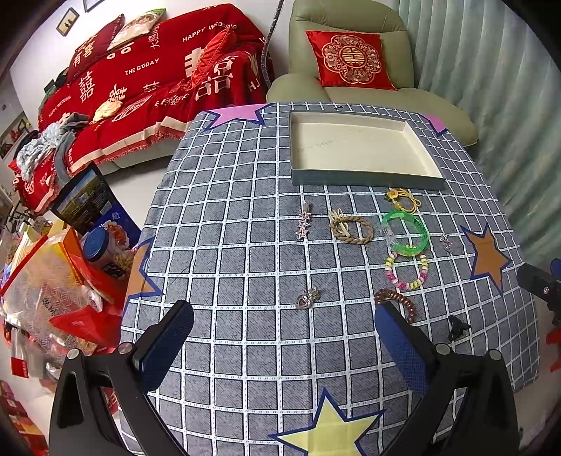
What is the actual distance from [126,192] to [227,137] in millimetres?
1132

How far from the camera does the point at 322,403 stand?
187 mm

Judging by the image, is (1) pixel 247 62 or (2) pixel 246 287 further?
(1) pixel 247 62

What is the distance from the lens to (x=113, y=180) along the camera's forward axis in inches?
46.70

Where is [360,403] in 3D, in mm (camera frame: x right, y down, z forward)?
(88, 185, 182)

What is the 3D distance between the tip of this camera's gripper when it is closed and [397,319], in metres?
0.069

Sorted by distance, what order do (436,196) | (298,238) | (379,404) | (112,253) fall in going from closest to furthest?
(379,404) → (298,238) → (436,196) → (112,253)

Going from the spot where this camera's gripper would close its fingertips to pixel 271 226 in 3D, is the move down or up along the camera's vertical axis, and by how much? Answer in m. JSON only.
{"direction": "up", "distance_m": 0.055}

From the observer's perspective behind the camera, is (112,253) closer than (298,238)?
No

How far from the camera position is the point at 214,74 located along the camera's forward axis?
2.221ft

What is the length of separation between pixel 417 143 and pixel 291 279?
40.5 centimetres

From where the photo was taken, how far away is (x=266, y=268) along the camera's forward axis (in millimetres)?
273

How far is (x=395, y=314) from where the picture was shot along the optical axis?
0.090 m

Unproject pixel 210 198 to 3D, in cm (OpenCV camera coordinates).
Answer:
(-11.9, -6.8, 33.9)

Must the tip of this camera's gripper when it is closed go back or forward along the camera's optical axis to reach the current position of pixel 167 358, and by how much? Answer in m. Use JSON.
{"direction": "back", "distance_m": 0.056}

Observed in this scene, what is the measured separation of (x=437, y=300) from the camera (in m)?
0.235

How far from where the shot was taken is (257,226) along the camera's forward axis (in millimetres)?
306

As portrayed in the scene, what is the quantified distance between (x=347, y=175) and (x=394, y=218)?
10.0 cm

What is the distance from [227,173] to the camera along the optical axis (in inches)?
14.47

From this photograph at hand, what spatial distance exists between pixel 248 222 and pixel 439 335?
31.5 cm

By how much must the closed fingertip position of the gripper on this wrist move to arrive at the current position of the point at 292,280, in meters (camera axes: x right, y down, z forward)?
(0.012, 0.015, 0.133)

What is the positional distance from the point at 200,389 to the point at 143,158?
1.278m

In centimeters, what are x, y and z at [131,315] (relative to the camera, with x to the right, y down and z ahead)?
(-21.6, 10.7, 23.9)

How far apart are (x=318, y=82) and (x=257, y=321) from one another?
1051 millimetres

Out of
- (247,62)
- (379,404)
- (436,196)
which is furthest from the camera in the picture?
(247,62)

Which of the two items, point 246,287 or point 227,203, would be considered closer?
point 246,287

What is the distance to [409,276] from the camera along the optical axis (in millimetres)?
256
